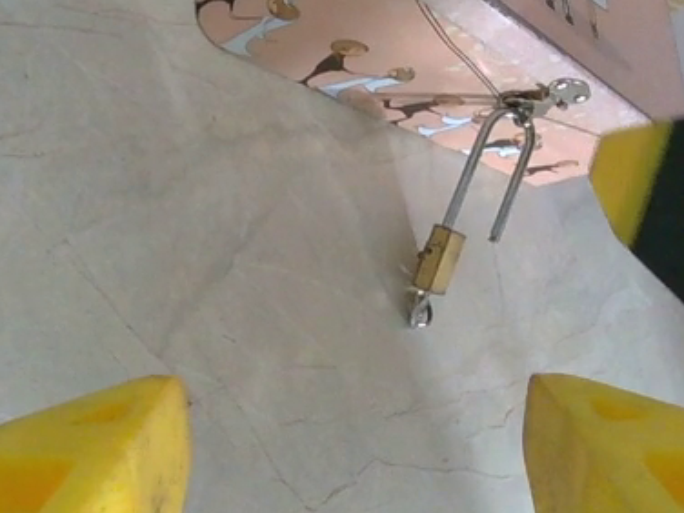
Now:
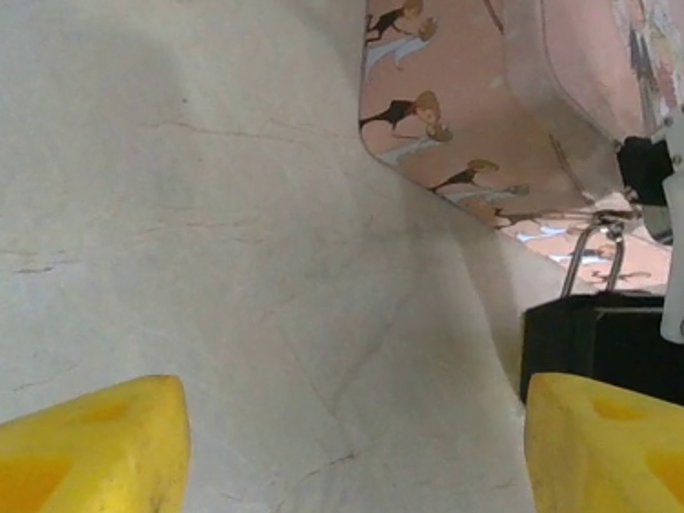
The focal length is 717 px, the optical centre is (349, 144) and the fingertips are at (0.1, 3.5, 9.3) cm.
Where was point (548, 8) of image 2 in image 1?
out of view
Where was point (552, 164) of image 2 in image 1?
[429, 37]
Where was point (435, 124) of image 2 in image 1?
out of view
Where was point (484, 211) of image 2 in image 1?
[371, 104]
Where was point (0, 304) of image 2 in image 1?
out of view
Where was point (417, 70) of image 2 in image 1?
out of view
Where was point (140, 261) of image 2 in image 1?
out of view
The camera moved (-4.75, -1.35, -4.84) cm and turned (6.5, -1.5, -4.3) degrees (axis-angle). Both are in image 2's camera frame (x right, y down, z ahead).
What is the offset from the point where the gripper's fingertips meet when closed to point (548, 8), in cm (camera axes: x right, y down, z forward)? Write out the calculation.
In image 1: out of view, so can't triangulate
Depth ≈ 25.7 cm
Right of the camera = (x - centre x) * depth / focal length = (548 - 349) * 25.7 / 717 = 7.1 cm
Down from the camera = (y - centre y) * depth / focal length = (8 - 144) * 25.7 / 717 = -4.9 cm
Offset = (right, down, depth) - fingertips = (7.1, -4.9, 25.7) - (0.1, 3.5, 9.3) = (7.0, -8.4, 16.4) cm
Between the fingers? no
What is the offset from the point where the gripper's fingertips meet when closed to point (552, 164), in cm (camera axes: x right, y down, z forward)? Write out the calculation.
In image 1: (429, 37)
Lens distortion: small
With the camera's turn undone = (429, 37) rotated by (-6.5, 1.5, 4.3) degrees = (452, 126)
Disparity in x = 452 - 552 = -100 px
Pixels from centre = 452 - 349 = 103 px
Depth = (focal length * move right - pixels from centre * move ahead) / disparity = (717 * (-4.75) - 103 * (-4.84)) / (-100) = (-3405.75 - (-498.52)) / (-100) = -2907.23 / (-100) = 29.1 cm
Right of the camera = (x - centre x) * depth / focal length = (552 - 349) * 29.1 / 717 = 8.2 cm
Down from the camera = (y - centre y) * depth / focal length = (164 - 144) * 29.1 / 717 = 0.8 cm
Offset = (right, down, depth) - fingertips = (8.2, 0.8, 29.1) - (0.1, 3.5, 9.3) = (8.1, -2.7, 19.8) cm
Between the fingers? no
